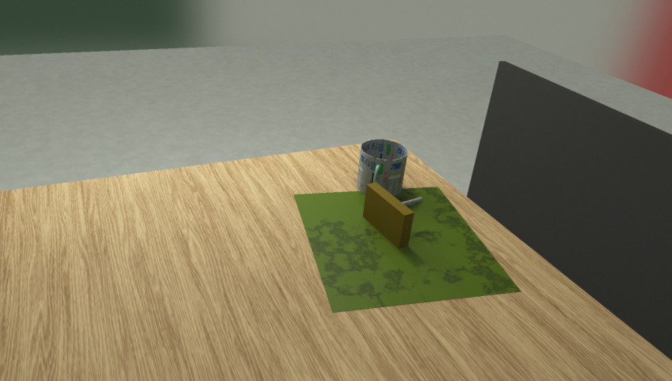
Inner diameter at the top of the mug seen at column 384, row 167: 9.7 centimetres
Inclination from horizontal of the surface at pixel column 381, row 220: 90 deg
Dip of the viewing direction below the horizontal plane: 30 deg
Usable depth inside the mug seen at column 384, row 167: 8.3 centimetres
